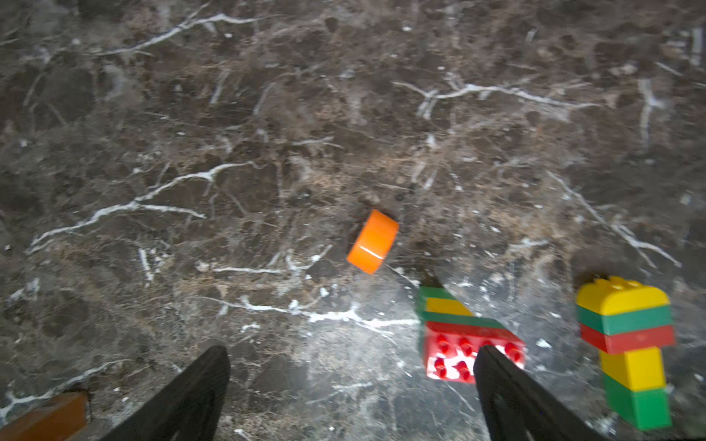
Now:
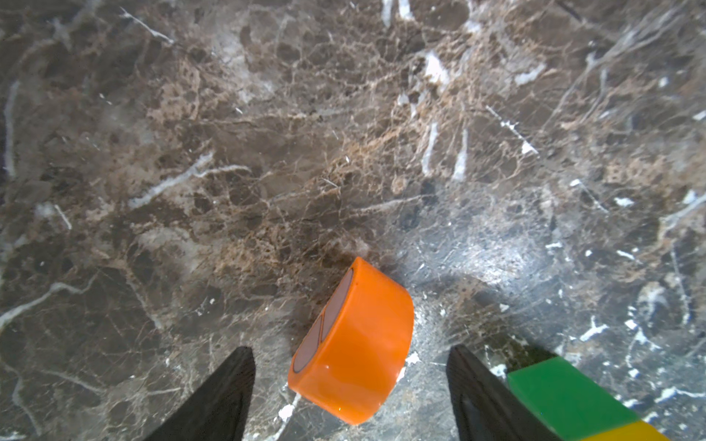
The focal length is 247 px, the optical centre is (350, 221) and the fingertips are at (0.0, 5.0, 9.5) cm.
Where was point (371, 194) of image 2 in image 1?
[388, 179]
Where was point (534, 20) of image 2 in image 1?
[478, 139]
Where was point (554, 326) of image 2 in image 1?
[447, 273]
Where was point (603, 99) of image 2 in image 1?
[498, 181]
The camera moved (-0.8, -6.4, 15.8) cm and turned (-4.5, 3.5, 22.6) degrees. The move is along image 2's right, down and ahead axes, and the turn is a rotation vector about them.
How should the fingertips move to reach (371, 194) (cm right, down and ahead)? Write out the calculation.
Same point in image 1: (388, 179)
Lens distortion: small, but non-square pixels can throw off triangulation
Estimated depth: about 12.3 cm
Right of the camera = (x - centre x) * depth / focal length = (371 - 350) * 12.3 / 247 = 1.0 cm
Down from the camera = (y - centre y) * depth / focal length = (194 - 221) * 12.3 / 247 = -1.3 cm
From the fingertips = (right, down, depth) - fingertips = (1.0, -1.3, 12.3) - (0.0, 5.0, 9.5) = (1.0, -6.3, 2.8) cm
Would the fingertips close on that exact spot? no
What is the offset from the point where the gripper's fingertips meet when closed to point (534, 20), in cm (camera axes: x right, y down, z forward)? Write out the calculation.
Same point in image 1: (478, 139)
Lens distortion: small
Without the rotation = (478, 139) rotated by (4.5, -3.5, -22.6) degrees = (419, 79)
Parallax in x = 419 - 534 = -115 px
Pixels from centre = 419 - 350 = 69 px
Depth = (focal length * move right - pixels from centre * move ahead) / parallax = (247 * (-0.8) - 69 * 15.8) / (-115) = (-197.6 - 1090.2) / (-115) = -1287.8 / (-115) = 11.2 cm
Right of the camera: about 8.4 cm
Down from the camera: about -8.6 cm
From the fingertips = (right, down, depth) - fingertips = (8.4, -8.6, 11.2) - (0.0, 5.0, 9.5) = (8.4, -13.6, 1.7) cm
Would the fingertips close on that exact spot? no
